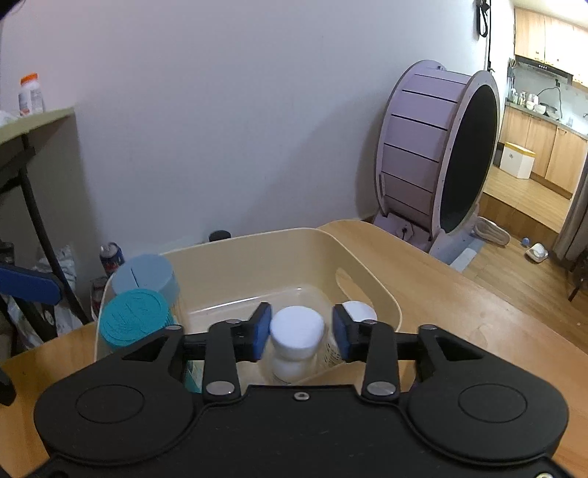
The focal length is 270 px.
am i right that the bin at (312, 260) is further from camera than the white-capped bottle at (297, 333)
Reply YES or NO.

YES

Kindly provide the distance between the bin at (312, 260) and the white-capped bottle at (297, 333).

roughly 128 millimeters

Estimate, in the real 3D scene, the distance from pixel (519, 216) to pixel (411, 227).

roughly 1082 millimeters

